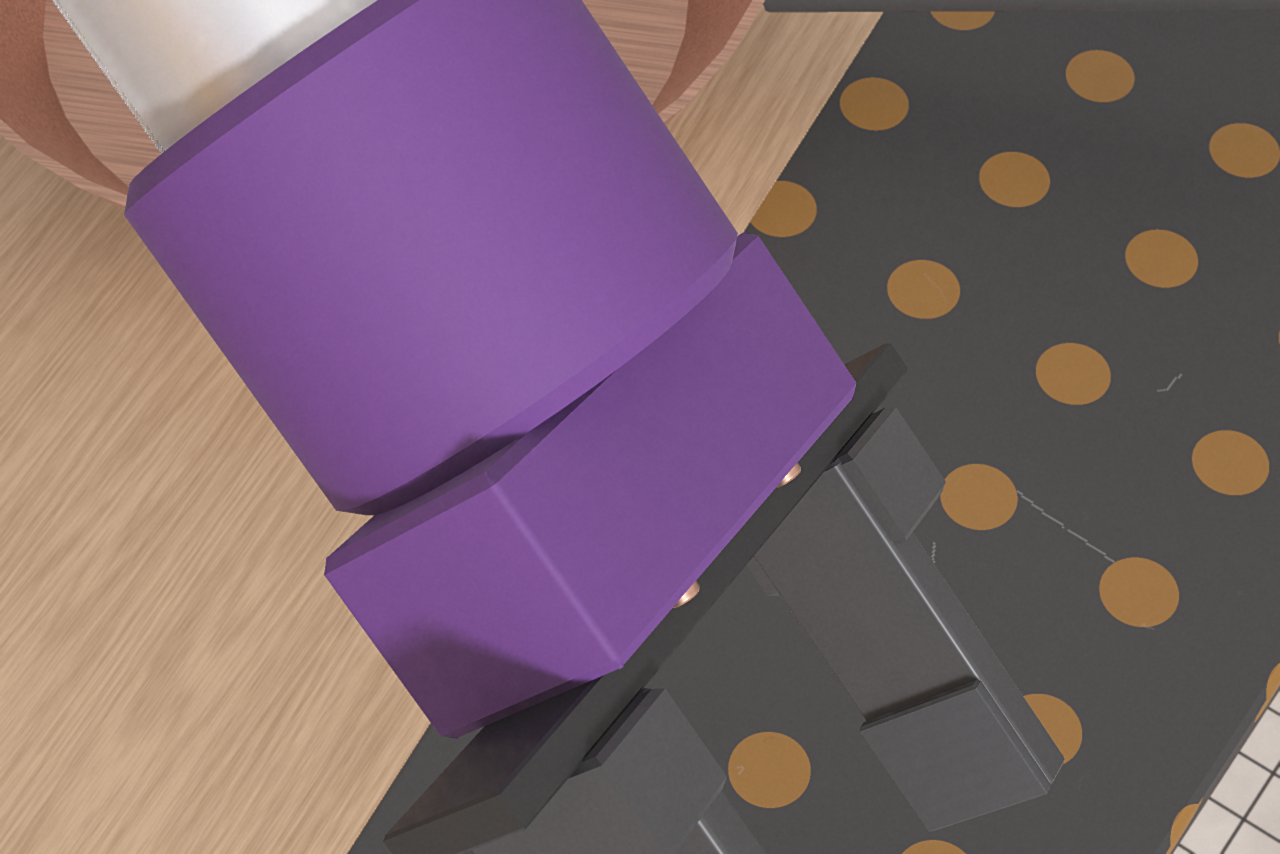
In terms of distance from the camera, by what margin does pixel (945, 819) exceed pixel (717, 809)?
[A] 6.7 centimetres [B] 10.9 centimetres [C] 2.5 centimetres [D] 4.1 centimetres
A
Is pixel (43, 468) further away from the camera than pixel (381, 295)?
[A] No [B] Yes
B
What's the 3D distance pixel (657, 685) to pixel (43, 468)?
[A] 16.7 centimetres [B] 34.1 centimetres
A
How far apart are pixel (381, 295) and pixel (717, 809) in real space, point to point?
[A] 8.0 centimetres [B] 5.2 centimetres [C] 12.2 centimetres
A
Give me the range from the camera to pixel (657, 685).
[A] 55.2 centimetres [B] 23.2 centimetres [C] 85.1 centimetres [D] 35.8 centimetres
A
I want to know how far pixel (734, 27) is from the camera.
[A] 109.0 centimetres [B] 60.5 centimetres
B
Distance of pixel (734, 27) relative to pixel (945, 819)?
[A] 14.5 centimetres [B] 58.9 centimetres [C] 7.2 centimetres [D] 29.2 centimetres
D
